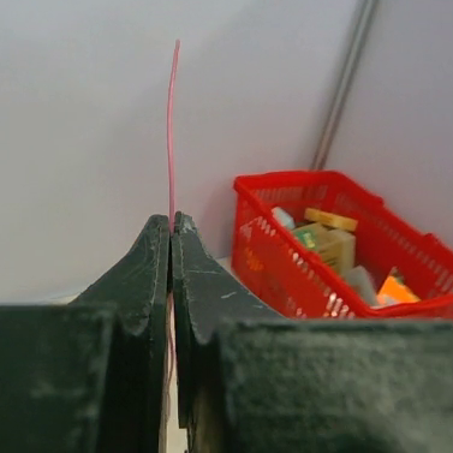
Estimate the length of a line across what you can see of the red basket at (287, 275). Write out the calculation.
Physical size ~ 43.1 cm
Edges: (233, 245), (442, 245)
Apparent size = 442 - 233 = 209 px
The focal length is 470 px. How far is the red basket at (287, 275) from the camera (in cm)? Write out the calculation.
Depth = focal length * physical size / apparent size = 470 * 43.1 / 209 = 96.9 cm
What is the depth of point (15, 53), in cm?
71.9
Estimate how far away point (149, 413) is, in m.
0.065
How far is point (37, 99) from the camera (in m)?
0.772
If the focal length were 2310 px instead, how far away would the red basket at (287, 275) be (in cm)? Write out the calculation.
Depth = focal length * physical size / apparent size = 2310 * 43.1 / 209 = 476.4 cm
